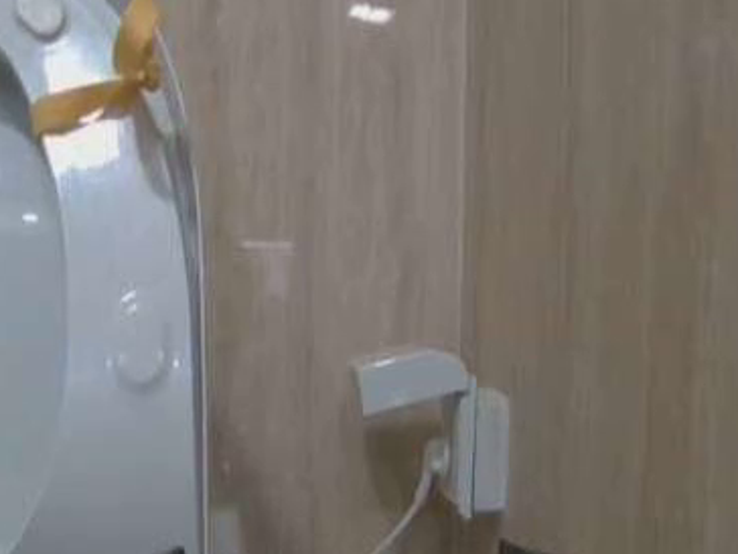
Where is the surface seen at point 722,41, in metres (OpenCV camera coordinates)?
(0.211, -0.105, 0.419)

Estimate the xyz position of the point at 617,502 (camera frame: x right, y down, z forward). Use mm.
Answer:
(185, 126, 491)

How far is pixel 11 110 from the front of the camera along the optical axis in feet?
1.580

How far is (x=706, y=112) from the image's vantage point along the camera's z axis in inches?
16.83

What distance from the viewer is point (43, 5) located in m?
0.472

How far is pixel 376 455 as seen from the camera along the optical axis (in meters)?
0.751

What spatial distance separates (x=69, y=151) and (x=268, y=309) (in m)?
0.336

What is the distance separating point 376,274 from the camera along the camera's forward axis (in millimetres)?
777

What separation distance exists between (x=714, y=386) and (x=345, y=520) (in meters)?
0.436

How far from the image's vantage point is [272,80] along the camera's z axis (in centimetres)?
78.2

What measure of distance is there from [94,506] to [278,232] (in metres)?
0.418

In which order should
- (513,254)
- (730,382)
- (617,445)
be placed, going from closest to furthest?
(730,382), (617,445), (513,254)

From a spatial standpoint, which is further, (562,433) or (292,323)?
(292,323)

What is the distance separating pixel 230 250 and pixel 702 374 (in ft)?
1.645

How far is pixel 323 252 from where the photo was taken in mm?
769

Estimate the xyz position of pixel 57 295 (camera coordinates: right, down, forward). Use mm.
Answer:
(-228, 9, 464)

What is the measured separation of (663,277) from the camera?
457mm

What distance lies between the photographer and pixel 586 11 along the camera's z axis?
0.588 m

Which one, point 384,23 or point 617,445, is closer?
point 617,445

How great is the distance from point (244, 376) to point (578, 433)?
36.6cm

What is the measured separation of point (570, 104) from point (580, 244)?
99 millimetres

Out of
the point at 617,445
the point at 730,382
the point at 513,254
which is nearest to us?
the point at 730,382
